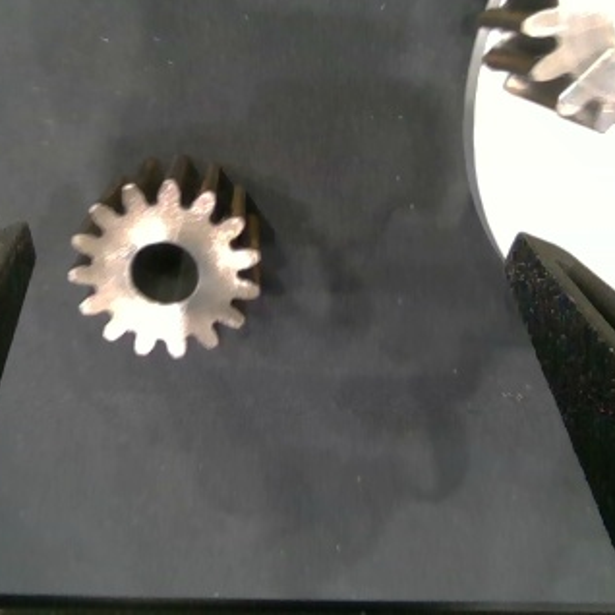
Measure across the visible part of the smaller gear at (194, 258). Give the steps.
Real size ≈ 3.9 cm
Edge pixels: (79, 252), (258, 262)
Apparent size = √((258 - 79)² + (262 - 252)²) = 179 px
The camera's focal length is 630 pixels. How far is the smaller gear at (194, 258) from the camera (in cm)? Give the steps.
Depth = focal length × real size / apparent size = 630 × 3.9 / 179 = 13.7 cm
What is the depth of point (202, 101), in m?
0.152
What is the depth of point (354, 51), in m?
0.146
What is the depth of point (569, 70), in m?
0.111
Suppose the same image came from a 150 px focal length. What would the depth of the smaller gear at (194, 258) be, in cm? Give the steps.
Depth = focal length × real size / apparent size = 150 × 3.9 / 179 = 3.3 cm
